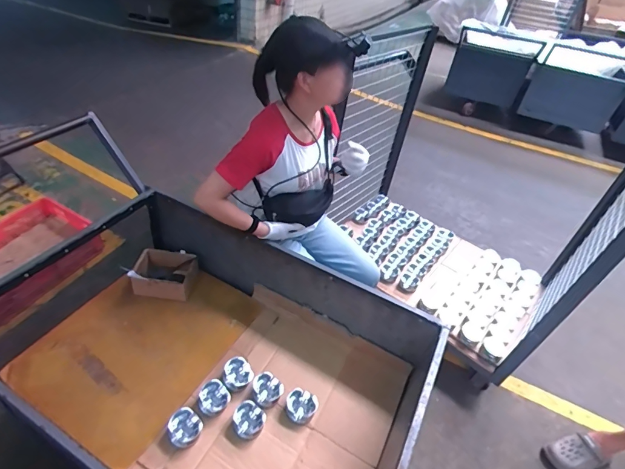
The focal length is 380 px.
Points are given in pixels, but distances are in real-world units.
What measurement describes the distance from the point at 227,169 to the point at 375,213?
121.6 cm

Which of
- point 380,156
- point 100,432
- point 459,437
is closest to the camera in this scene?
point 100,432

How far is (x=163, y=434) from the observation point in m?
1.015

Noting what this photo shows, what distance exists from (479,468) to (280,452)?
0.886 metres

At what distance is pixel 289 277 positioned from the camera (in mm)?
1304

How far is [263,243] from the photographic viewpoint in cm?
125.8

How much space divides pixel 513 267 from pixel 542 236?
30.58 inches

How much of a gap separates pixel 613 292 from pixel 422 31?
1.765 m

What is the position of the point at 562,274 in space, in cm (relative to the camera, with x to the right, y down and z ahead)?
(112.2, 17.8, 177.5)

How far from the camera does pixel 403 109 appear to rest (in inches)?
75.47

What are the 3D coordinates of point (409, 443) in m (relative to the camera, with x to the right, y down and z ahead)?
(0.208, 0.448, 0.848)

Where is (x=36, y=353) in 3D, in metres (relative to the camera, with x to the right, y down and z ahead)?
(-0.821, 0.351, 1.121)

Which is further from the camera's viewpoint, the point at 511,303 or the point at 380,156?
the point at 380,156

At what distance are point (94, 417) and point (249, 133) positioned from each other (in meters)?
0.885

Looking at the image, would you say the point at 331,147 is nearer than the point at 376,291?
No

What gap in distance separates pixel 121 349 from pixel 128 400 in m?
0.166

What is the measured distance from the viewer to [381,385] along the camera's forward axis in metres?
1.217

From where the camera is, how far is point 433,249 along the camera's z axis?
6.604 ft

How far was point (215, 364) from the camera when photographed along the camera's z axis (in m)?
1.176

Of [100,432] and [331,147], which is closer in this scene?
[100,432]

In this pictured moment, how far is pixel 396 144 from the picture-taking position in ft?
6.859

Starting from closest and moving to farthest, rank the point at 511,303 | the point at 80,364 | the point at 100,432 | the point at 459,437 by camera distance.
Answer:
the point at 100,432, the point at 80,364, the point at 459,437, the point at 511,303

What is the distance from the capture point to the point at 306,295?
4.323 feet
